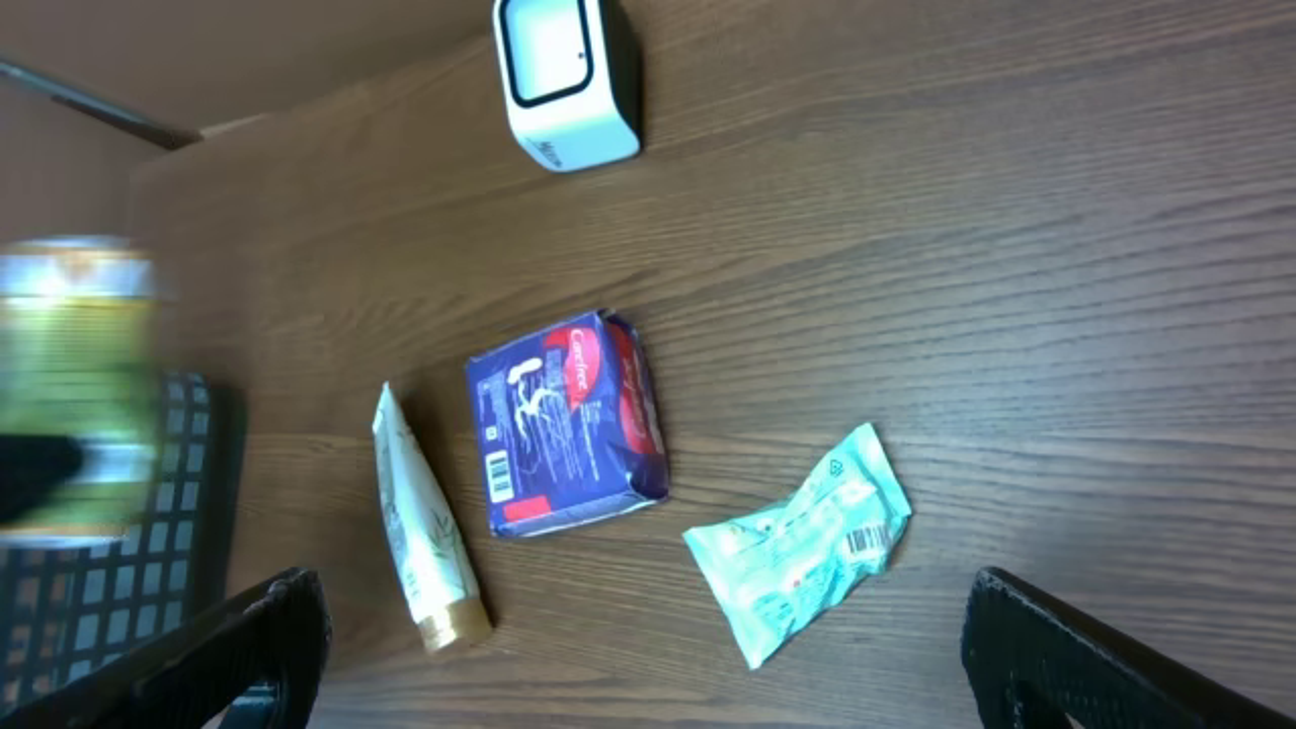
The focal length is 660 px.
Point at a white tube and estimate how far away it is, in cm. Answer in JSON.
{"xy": [430, 555], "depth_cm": 48.1}
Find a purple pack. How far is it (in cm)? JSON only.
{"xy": [559, 387], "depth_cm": 42.6}
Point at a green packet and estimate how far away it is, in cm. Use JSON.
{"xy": [784, 557], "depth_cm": 37.6}
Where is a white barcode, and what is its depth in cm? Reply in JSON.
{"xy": [497, 462], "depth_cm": 44.8}
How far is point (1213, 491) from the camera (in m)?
0.31
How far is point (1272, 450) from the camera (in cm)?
30.4
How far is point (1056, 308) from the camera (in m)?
0.35
